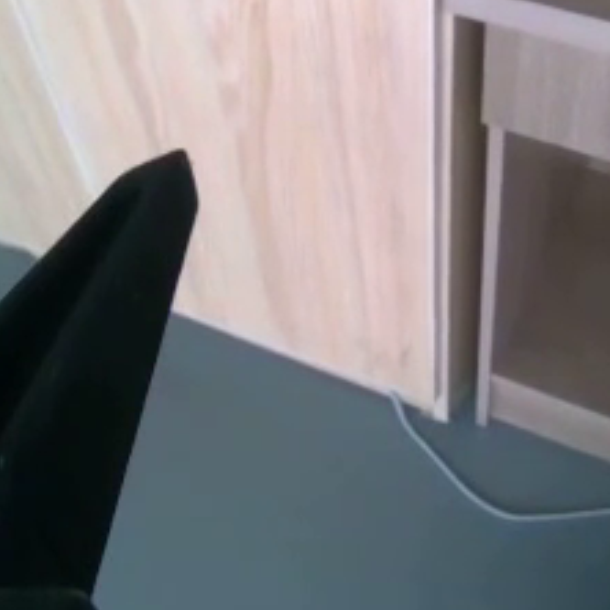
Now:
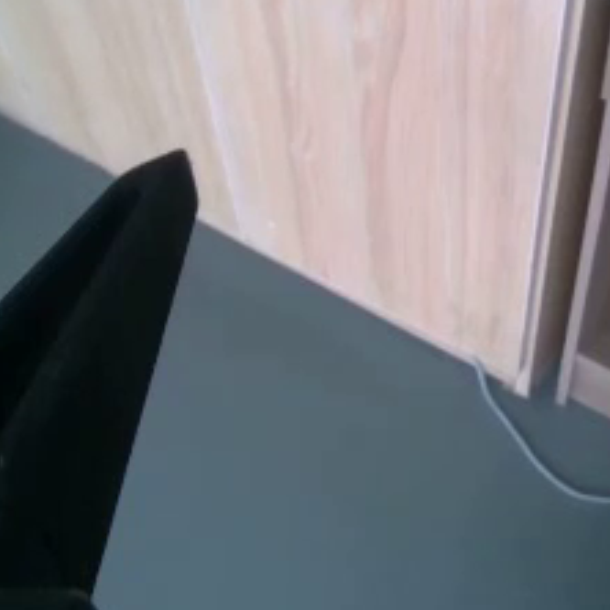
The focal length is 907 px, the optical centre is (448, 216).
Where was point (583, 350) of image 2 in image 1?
[497, 370]
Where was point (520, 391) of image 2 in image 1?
[439, 417]
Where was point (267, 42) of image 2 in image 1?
[129, 93]
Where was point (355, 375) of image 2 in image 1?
[268, 422]
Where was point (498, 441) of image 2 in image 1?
[423, 471]
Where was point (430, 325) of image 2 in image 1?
[339, 363]
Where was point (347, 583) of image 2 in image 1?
out of view
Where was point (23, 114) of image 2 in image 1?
out of view
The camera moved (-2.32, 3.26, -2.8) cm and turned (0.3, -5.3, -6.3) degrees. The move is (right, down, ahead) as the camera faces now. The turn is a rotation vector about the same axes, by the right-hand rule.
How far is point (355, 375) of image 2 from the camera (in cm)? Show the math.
In image 1: (268, 422)
Lens distortion: small
With the camera's turn undone = (268, 422) rotated by (-0.3, 5.3, 6.3) degrees = (332, 408)
Shift in y = 408 - 375 = 33 px
Pixels from centre = 408 - 216 = 192 px
Depth = (focal length * move down - pixels from centre * move ahead) / shift = (907 * 3.26 - 192 * (-2.8)) / 33 = (2956.82 - (-537.6)) / 33 = 3494.42 / 33 = 105.9 cm
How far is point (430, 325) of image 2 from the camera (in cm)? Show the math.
In image 1: (339, 363)
Lens distortion: small
With the camera's turn undone = (339, 363) rotated by (-0.3, 5.3, 6.3) degrees = (408, 359)
Shift in y = 359 - 325 = 34 px
Pixels from centre = 359 - 216 = 143 px
Depth = (focal length * move down - pixels from centre * move ahead) / shift = (907 * 3.26 - 143 * (-2.8)) / 34 = (2956.82 - (-400.4)) / 34 = 3357.22 / 34 = 98.7 cm
